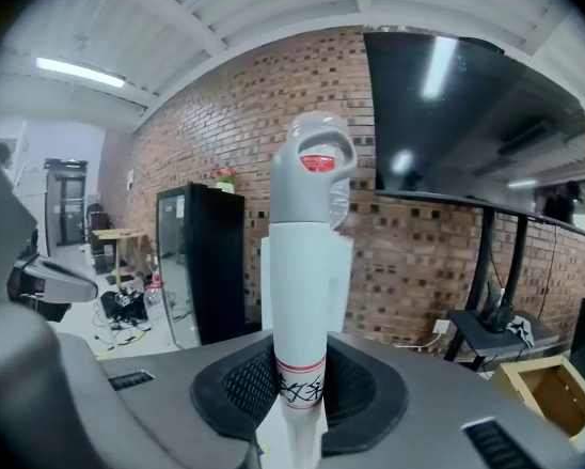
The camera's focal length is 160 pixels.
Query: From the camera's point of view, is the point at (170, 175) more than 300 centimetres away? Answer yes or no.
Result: No
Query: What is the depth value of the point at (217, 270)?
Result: Maybe 91.0 centimetres.
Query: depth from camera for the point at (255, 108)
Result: The depth is 104.3 centimetres.
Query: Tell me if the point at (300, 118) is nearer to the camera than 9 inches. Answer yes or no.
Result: No
